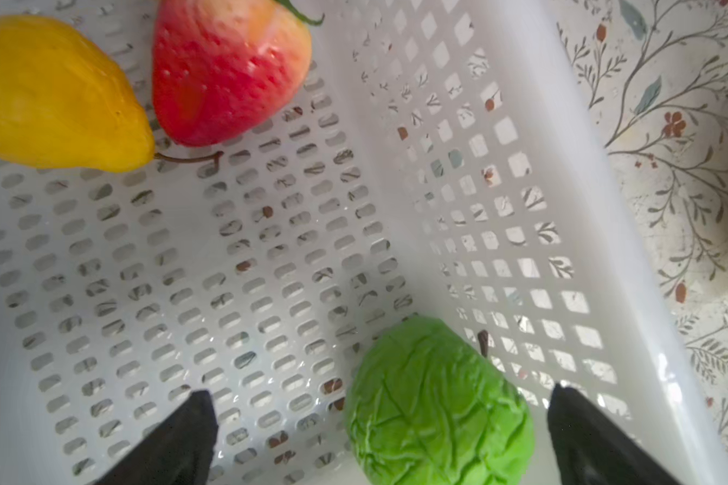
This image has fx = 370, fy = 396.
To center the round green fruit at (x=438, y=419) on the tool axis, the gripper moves 2 centimetres to the right and 3 centimetres down.
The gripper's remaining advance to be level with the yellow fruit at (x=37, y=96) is 7 centimetres.
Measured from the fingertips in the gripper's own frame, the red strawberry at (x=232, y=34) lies 5 centimetres to the left, 8 centimetres up and 9 centimetres forward.
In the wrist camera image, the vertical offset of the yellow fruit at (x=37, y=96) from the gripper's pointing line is 6 centimetres up.
